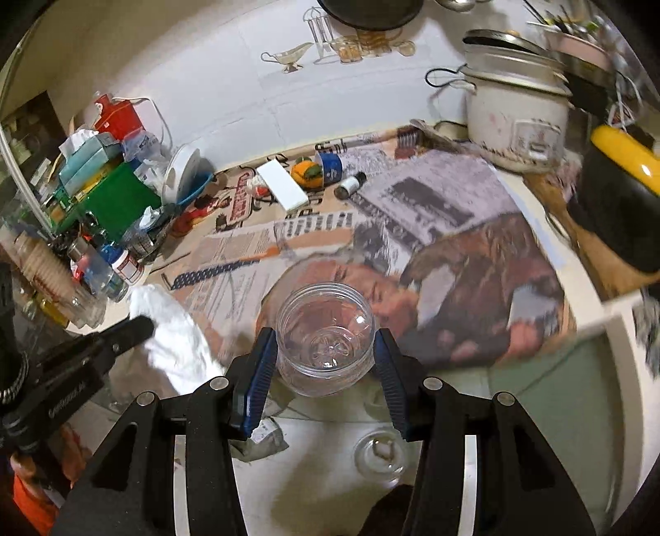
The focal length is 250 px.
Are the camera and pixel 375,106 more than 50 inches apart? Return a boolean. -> False
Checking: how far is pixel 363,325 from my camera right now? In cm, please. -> 16.3 centimetres.
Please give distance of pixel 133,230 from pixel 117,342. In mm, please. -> 561 millimetres.
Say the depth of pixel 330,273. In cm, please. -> 34.8 centimetres.
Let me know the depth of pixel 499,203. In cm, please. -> 34.4 centimetres.
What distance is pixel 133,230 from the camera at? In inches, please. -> 20.8 inches.
